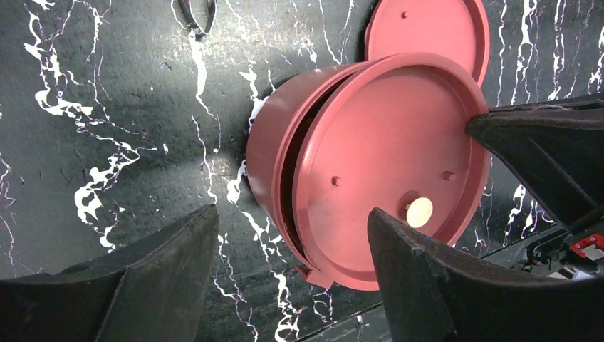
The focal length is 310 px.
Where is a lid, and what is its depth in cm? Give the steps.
Position in the image: (391, 157)
Edge pixels: (347, 286), (434, 55)
Size in pixels = √((434 − 347)² + (286 − 55)²) = 247 px
Physical size ≈ 14.0 cm
Depth = focal length × physical size ÷ size in pixels = 310 × 14.0 ÷ 247 = 17.6 cm
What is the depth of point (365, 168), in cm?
17.8
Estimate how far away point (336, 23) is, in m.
0.26
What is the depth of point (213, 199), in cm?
25.7
